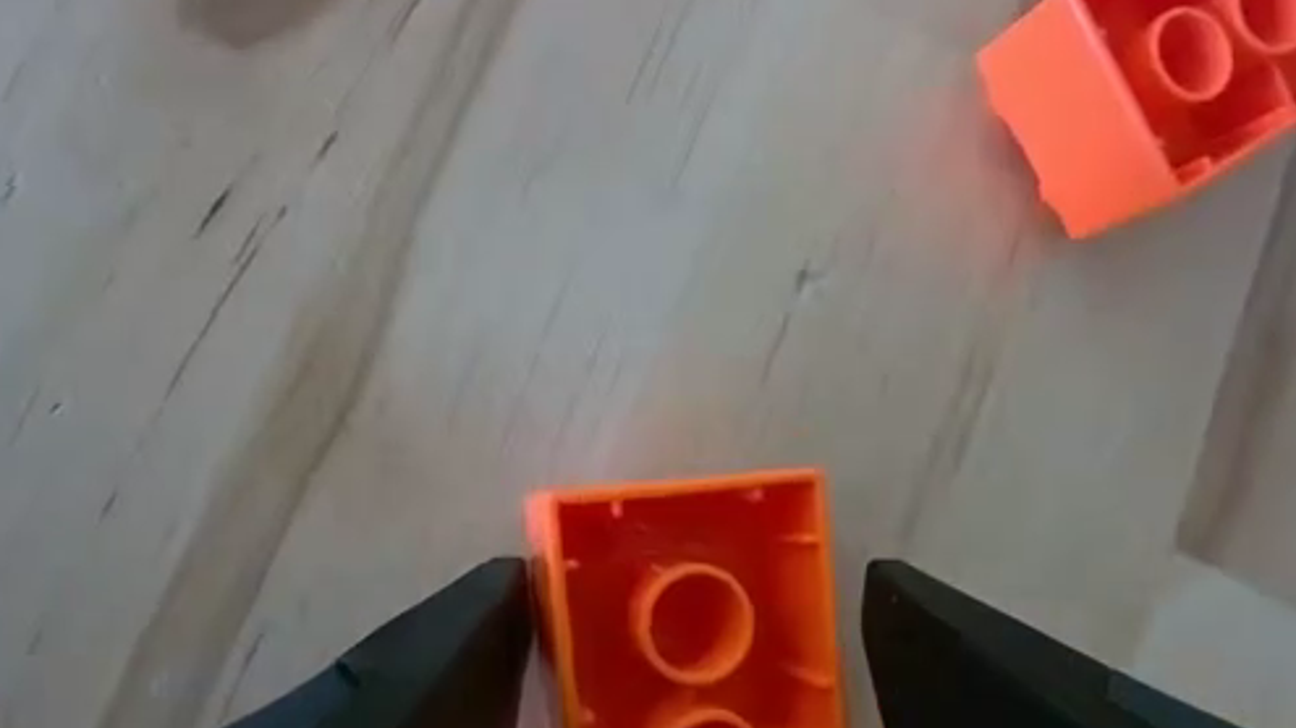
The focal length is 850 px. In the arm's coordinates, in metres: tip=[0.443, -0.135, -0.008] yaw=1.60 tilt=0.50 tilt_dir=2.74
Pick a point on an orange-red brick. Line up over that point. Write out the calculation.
Orange-red brick: at (700, 724)
Going straight down, the gripper lands at: (709, 603)
Gap right in the image ≈ -0.006 m
Gap up in the image ≈ -0.012 m
Image right, in the arm's axes = (cos(yaw), sin(yaw)) = (cos(1.60), sin(1.60)) = (-0.029, 1.000)
Image up, in the arm's axes = (-sin(yaw), cos(yaw)) = (-1.000, -0.029)
Move = gap right × image right + gap up × image up = -0.006 × (-0.029, 1.000) + (-0.012) × (-1.000, -0.029) = (0.012, -0.006) m
Target = tip + move = (0.443, -0.135) + (0.012, -0.006) = (0.455, -0.141) m
Length of the move = √(0.012² + (-0.006)²) = 0.013 m
Lined up before the move (within 0.02 m)? 0.013 < 0.02, so yes
